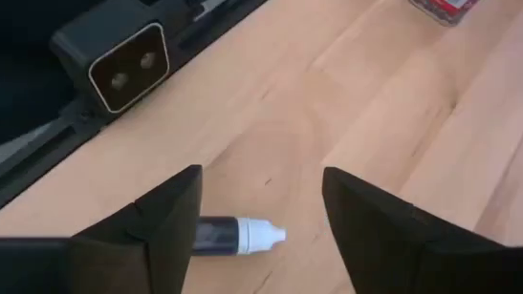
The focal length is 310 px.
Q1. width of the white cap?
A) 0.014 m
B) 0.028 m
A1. A

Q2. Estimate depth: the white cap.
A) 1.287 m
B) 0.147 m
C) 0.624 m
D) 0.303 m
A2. B

